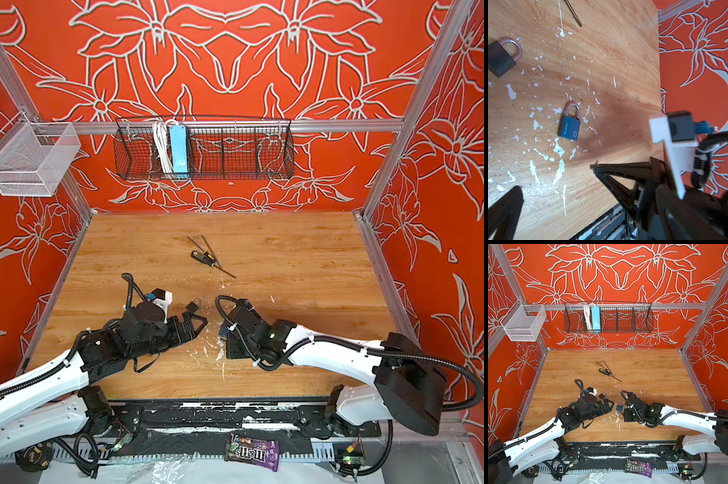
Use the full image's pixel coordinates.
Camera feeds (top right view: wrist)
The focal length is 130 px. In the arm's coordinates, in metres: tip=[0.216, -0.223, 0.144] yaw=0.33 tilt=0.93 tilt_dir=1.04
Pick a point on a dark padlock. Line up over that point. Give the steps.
Dark padlock: pixel (496, 58)
Going straight down, the gripper lands at: (518, 161)
Gap right in the image ≈ -0.034 m
Gap up in the image ≈ 0.123 m
Image right, in the arm's axes = (cos(yaw), sin(yaw)) = (cos(0.33), sin(0.33)) = (0.946, 0.324)
Image up, in the arm's axes = (-sin(yaw), cos(yaw)) = (-0.324, 0.946)
Move = gap right × image right + gap up × image up = -0.034 × (0.946, 0.324) + 0.123 × (-0.324, 0.946) = (-0.072, 0.105) m
Goal = tip + move = (0.216, -0.223) + (-0.072, 0.105) = (0.144, -0.118) m
Distance to move = √((-0.072)² + 0.105²) = 0.127 m
Lined up before moving (within 0.02 m)? 0.127 ≥ 0.02, so no
